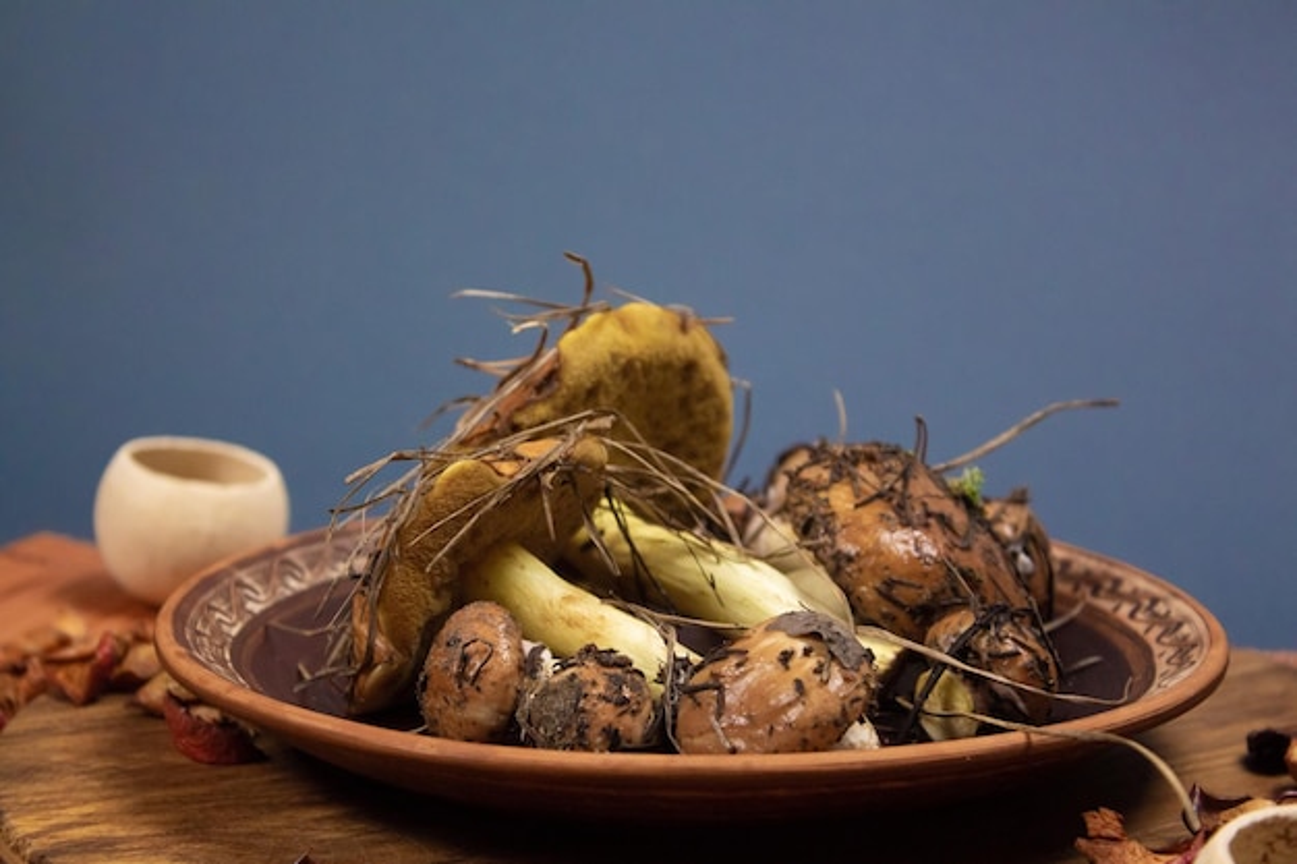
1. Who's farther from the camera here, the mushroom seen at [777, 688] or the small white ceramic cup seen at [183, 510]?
The small white ceramic cup
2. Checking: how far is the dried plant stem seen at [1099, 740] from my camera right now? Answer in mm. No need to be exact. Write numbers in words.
Four hundred sixty-five millimetres
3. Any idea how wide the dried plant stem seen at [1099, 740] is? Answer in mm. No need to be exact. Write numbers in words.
Two millimetres
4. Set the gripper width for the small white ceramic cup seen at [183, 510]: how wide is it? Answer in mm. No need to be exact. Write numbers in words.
Forty-seven millimetres
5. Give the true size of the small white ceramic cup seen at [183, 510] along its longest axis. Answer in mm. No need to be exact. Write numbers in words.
Sixty-six millimetres
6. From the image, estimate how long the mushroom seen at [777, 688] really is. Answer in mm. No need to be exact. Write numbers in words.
Forty-four millimetres
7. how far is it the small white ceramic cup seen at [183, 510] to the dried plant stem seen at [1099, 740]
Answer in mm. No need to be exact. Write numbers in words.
Three hundred sixty-one millimetres
